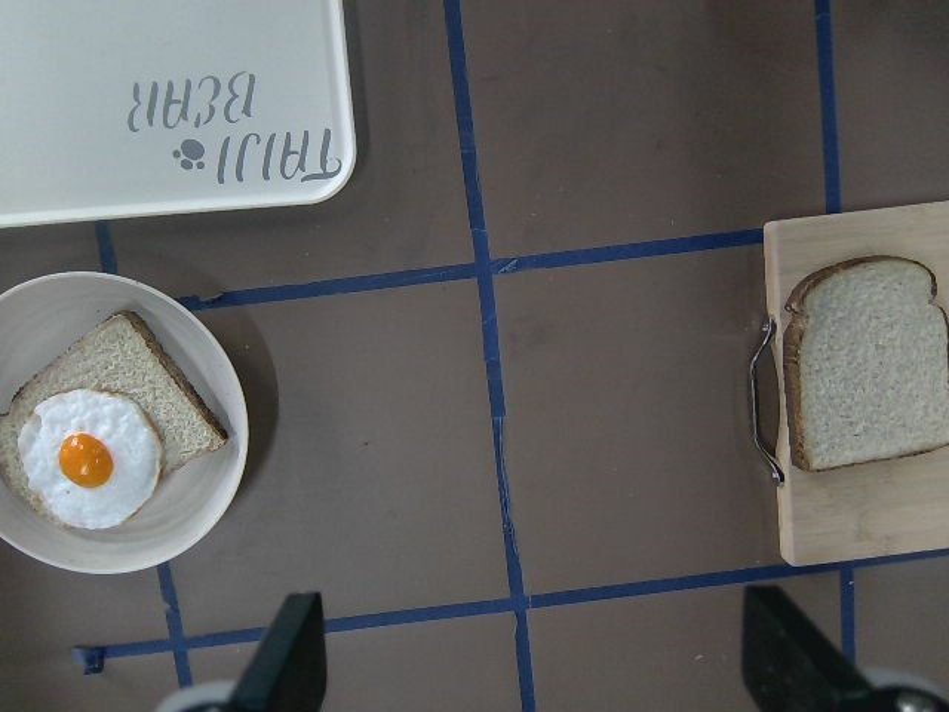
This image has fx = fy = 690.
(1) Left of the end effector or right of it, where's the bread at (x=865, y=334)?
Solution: right
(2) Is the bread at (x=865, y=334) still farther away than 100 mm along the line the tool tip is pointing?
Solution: Yes
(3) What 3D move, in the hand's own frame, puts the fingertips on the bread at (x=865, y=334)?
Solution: 238 mm to the right / 40 mm up / 292 mm forward
